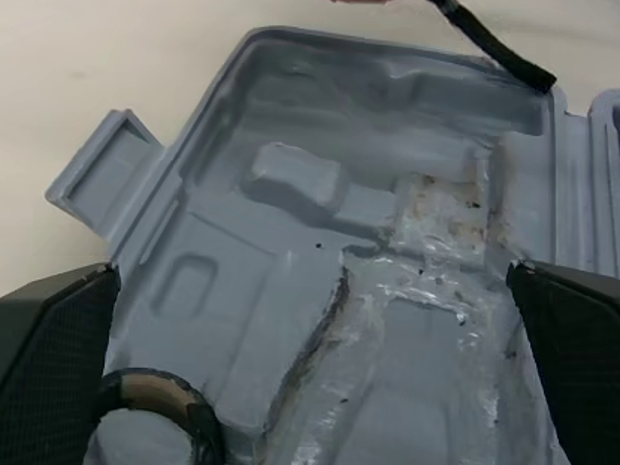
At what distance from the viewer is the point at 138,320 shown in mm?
154

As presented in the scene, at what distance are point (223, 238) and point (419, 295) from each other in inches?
2.32

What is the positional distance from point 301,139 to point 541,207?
3.32 inches

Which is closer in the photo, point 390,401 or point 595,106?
point 390,401

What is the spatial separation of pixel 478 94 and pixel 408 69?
0.088ft

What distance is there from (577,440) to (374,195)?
11.1 centimetres

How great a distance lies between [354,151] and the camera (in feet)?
0.693

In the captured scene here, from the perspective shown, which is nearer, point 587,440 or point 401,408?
point 587,440

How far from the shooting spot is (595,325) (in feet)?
0.257

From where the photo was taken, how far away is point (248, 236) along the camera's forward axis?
17.5 cm

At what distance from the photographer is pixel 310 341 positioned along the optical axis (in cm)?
15.1

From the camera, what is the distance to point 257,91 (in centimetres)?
22.3

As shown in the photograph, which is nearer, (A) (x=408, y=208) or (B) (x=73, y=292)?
(B) (x=73, y=292)

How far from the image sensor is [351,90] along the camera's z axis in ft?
0.755

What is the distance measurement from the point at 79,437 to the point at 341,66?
180mm

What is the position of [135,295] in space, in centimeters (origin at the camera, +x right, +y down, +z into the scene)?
(-4.7, 1.7, 15.7)

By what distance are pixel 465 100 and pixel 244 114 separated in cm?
8.1

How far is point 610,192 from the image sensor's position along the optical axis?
0.585 feet

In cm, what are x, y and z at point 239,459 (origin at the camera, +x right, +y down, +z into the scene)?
(-1.6, 5.1, 13.2)

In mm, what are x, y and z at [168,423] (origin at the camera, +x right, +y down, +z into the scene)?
(-33, 44, 133)

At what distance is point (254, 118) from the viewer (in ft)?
0.712

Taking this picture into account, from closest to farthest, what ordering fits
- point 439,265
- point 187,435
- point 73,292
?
point 73,292, point 187,435, point 439,265

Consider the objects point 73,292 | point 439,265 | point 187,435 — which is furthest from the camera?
point 439,265
